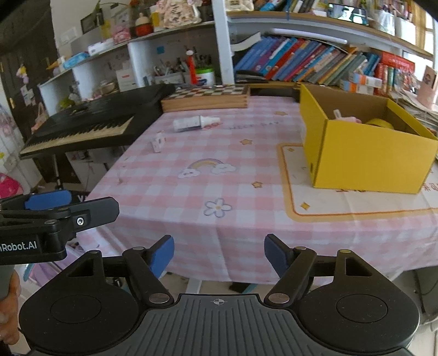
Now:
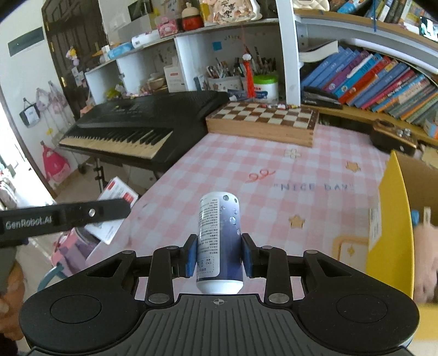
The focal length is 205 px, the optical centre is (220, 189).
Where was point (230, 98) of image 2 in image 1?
[176, 89]
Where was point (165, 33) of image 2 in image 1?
[119, 40]
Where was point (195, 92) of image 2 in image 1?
[146, 87]
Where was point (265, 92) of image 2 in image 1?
[205, 80]
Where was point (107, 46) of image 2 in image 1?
[62, 58]
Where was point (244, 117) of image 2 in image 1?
[192, 95]
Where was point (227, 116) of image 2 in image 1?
[178, 96]
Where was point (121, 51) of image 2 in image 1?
[76, 60]
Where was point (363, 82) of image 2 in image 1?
[283, 60]
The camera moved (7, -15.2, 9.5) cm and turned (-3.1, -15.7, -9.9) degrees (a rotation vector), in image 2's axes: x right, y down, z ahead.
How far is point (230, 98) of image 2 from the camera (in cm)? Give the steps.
Match in image 1: (176, 89)
Lens distortion: too large to triangulate
Estimated depth ≈ 67.6 cm
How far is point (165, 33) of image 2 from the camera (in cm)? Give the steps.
Match in image 1: (119, 40)
Lens distortion: too large to triangulate
Estimated depth ≈ 59.4 cm
